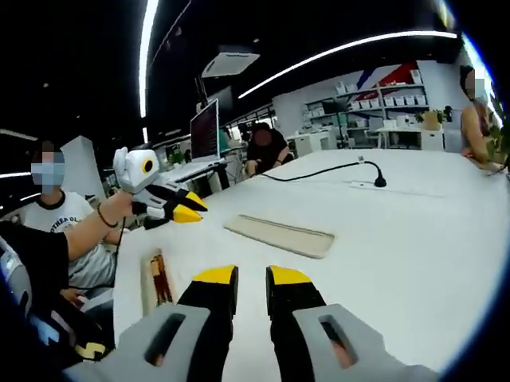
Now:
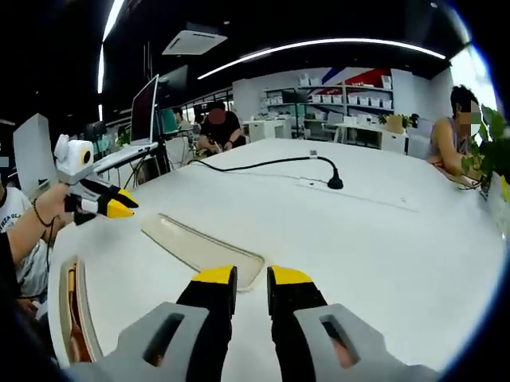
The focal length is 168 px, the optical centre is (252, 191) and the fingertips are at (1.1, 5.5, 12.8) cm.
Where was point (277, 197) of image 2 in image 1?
[336, 196]
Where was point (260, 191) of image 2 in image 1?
[321, 193]
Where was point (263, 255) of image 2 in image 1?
[334, 234]
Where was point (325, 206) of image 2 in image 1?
[374, 202]
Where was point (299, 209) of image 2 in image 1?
[354, 203]
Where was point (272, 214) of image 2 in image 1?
[335, 208]
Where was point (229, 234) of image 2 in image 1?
[304, 223]
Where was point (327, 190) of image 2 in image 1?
[374, 188]
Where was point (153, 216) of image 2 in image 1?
[234, 217]
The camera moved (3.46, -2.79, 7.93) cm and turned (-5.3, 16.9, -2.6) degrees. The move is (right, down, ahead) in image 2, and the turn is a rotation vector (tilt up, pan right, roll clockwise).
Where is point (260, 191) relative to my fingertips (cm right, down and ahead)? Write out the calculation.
Match in image 1: (321, 193)
Lens distortion: small
With the camera's turn undone = (321, 193) rotated by (5.3, -16.9, 2.6) degrees = (268, 180)
Shift in y = 180 - 191 = -11 px
Pixels from centre = 180 - 191 = -11 px
Depth = (focal length × move down - pixels from centre × move ahead) / shift = (168 × (-2.79) - (-11) × 7.93) / (-11) = (-468.72 - (-87.23)) / (-11) = -381.49 / (-11) = 34.7 cm
Right of the camera ≈ 1.5 cm
Down from the camera ≈ 0.1 cm
From the fingertips = (right, down, depth) - fingertips = (1.5, 0.1, 34.7) - (1.1, 5.5, 12.8) = (0.4, -5.4, 21.9) cm
Is that point where the fingertips would close? no
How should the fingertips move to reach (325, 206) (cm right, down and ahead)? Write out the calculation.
Match in image 1: (374, 202)
Lens distortion: too large to triangulate
Depth by eye ≈ 27.5 cm
Right of the camera ≈ 12.7 cm
Down from the camera ≈ 2.7 cm
From the fingertips = (right, down, depth) - fingertips = (12.7, 2.7, 27.5) - (1.1, 5.5, 12.8) = (11.6, -2.8, 14.7) cm
Is that point where the fingertips would close? no
